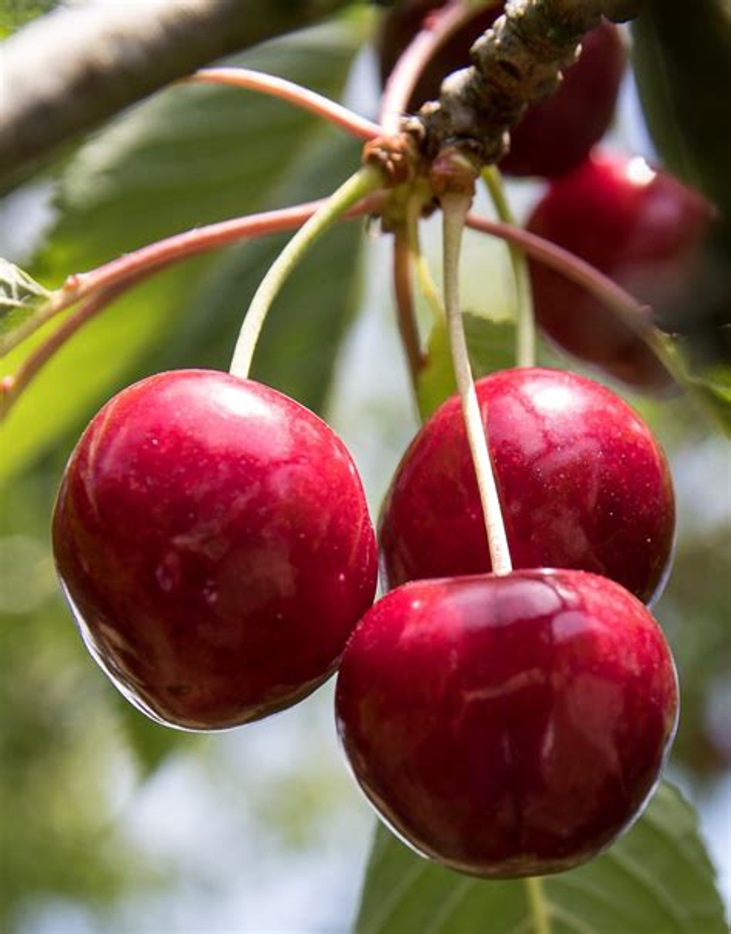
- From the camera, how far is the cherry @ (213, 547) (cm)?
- About 15.9 centimeters.
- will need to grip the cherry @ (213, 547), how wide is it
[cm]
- Maybe 2.4 centimeters.
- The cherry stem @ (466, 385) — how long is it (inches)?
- around 1.1 inches
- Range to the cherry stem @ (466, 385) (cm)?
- I'd say 17.0 centimeters.
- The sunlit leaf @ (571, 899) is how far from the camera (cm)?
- 21.6 centimeters, roughly.
